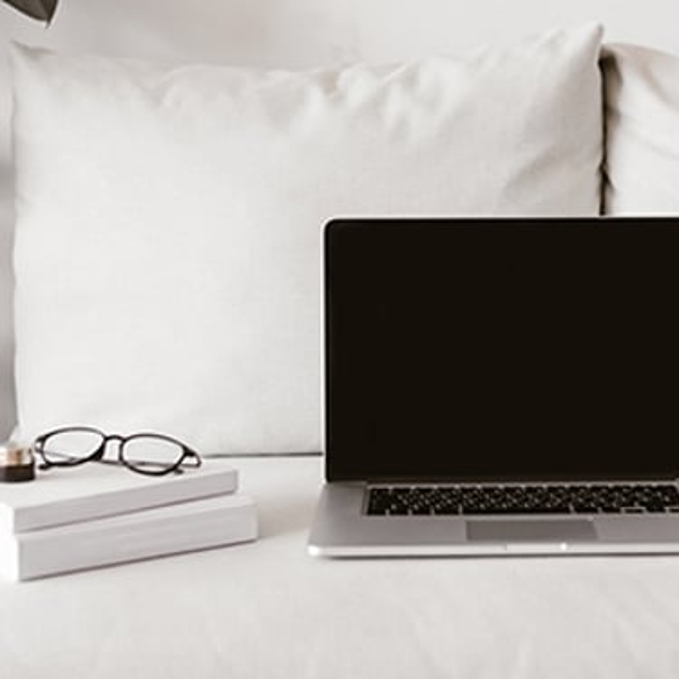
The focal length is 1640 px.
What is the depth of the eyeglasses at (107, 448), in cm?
181.1
